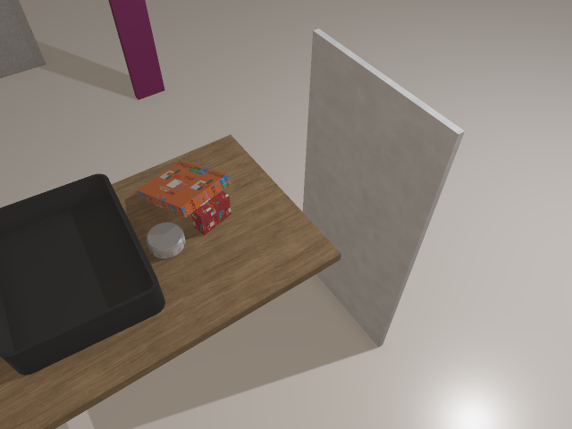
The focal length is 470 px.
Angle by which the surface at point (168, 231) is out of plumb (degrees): 90°
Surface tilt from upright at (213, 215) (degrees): 0°
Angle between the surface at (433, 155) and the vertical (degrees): 0°
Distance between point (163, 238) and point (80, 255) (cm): 19.1 centimetres
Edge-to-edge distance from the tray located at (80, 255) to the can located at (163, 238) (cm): 1.5 centimetres
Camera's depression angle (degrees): 50°
